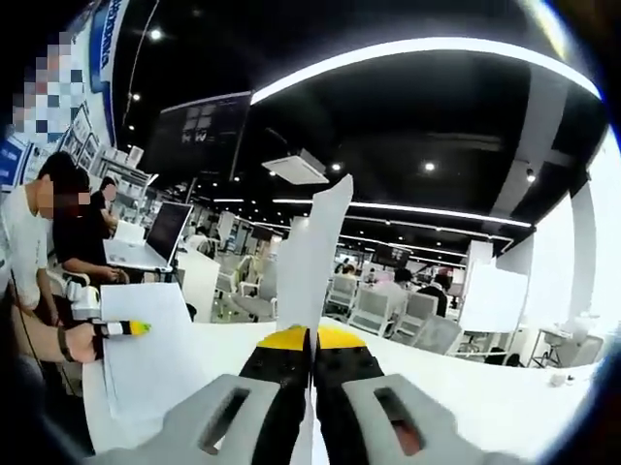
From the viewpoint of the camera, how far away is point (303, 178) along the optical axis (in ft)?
12.380

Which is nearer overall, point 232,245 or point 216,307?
point 216,307

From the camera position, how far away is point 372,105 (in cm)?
190.8

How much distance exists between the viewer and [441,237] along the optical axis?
492.9 centimetres

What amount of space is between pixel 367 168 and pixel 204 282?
117.12 inches

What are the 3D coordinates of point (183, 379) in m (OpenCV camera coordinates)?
(-0.250, 0.285, 0.266)

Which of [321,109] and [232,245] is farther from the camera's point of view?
[232,245]

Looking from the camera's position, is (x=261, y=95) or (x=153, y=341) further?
(x=261, y=95)

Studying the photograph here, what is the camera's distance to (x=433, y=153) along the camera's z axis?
7.527ft

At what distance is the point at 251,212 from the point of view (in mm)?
5690

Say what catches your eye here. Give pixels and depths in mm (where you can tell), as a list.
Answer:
- white table (466, 387)
- whiteboard (490, 295)
- laptop (155, 241): 703 mm

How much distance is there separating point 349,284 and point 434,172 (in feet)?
7.982

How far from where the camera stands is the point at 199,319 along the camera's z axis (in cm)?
188.7

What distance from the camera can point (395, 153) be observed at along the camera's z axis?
262.8 cm

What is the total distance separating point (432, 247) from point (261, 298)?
15.916ft

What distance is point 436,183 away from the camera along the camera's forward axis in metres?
2.923

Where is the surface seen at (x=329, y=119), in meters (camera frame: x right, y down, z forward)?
(0.243, -1.519, 2.373)

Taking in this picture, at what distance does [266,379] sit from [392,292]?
97.16 inches
